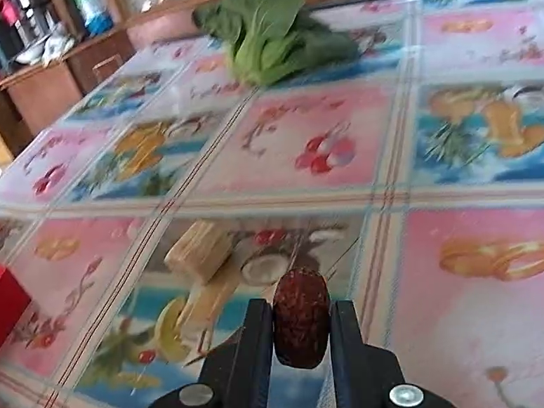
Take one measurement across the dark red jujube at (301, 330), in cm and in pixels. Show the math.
True size ≈ 3.1 cm
Edges: (301, 267), (301, 369)
Size in the image = 369 - 267 = 102 px
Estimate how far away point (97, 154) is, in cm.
39.4
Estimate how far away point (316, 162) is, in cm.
27.5
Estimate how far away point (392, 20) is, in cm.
43.7
